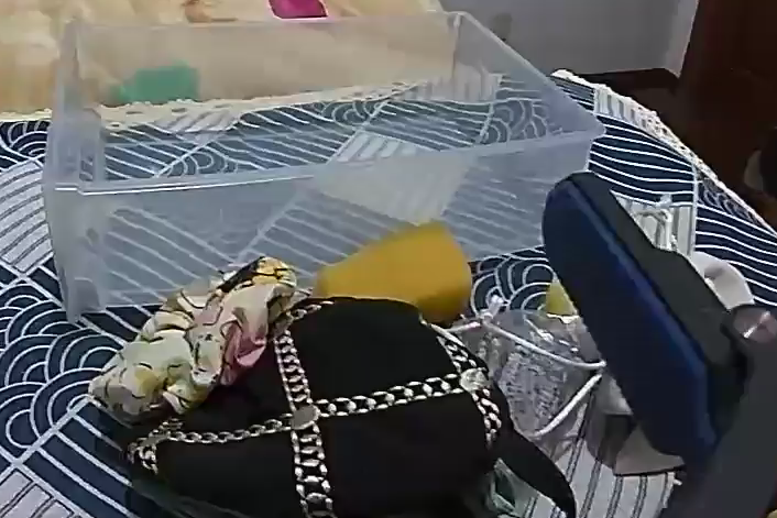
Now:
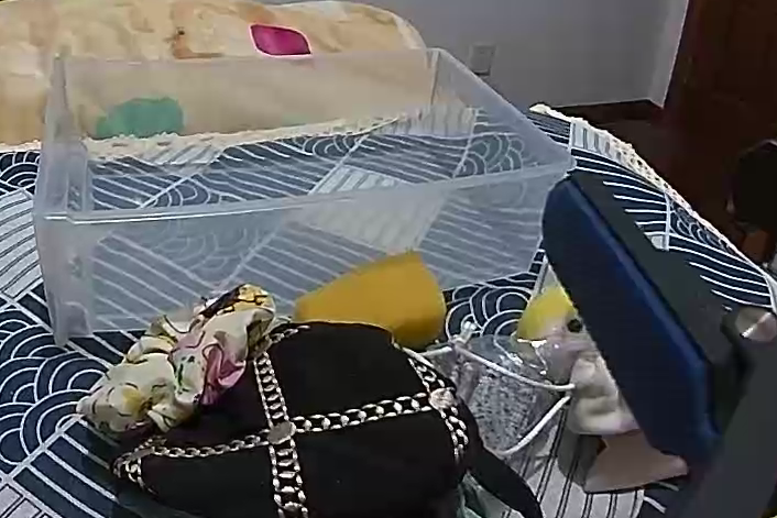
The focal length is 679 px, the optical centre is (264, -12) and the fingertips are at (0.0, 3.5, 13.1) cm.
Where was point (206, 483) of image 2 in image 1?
[224, 470]
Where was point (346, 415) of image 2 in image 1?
[373, 398]
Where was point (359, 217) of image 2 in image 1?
[381, 185]
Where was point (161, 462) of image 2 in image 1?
[177, 448]
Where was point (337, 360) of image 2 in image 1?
[362, 338]
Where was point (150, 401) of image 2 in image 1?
[165, 382]
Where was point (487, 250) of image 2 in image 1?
[512, 220]
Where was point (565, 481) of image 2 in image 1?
[594, 463]
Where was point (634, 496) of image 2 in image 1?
[664, 479]
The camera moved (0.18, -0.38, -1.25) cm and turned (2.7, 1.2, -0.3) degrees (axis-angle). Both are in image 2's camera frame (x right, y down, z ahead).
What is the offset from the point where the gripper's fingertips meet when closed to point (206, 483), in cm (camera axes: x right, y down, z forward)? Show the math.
Match in image 1: (224, 470)
Lens distortion: too large to triangulate
Estimated depth: about 15.5 cm
Right of the camera: about -1.7 cm
Down from the camera: about 14.2 cm
From the fingertips = (right, down, depth) - fingertips = (-1.7, 14.2, 15.5) - (0.0, 3.5, 13.1) = (-1.7, 10.7, 2.4) cm
Would closing now pinch that exact spot? no
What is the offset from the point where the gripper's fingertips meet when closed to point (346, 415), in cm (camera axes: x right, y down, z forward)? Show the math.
Match in image 1: (373, 398)
Lens distortion: too large to triangulate
Estimated depth: about 16.7 cm
Right of the camera: about 2.4 cm
Down from the camera: about 12.4 cm
From the fingertips = (right, down, depth) - fingertips = (2.4, 12.4, 16.7) - (0.0, 3.5, 13.1) = (2.4, 8.9, 3.6) cm
Would closing now pinch that exact spot? no
